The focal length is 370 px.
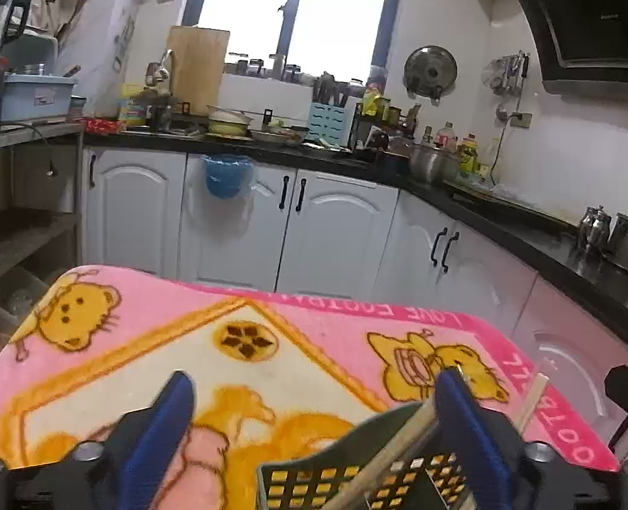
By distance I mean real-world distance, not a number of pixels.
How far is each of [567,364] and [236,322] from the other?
0.58 metres

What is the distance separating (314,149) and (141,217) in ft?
2.48

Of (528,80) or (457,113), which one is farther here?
(457,113)

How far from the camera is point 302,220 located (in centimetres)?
142.4

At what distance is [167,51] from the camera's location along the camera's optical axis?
1.33 metres

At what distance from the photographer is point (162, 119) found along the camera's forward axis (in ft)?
4.94

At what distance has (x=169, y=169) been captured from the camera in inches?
50.51

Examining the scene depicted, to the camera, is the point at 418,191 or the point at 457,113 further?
the point at 457,113

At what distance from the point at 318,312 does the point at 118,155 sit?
1081 mm

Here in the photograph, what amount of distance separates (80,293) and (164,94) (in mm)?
1304

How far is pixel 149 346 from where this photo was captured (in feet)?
1.39

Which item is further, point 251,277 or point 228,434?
point 251,277

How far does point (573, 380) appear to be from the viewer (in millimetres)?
519

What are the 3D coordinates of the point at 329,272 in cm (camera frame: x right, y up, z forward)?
(6.3, -6.9, 152.0)

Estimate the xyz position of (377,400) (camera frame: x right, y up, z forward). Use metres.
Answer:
(0.077, -0.173, 0.418)

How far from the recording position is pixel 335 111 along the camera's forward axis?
1.80 metres

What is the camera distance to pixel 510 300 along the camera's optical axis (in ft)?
2.46

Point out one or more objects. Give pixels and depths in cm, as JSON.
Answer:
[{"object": "pink cartoon blanket", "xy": [98, 384], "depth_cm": 33.8}]
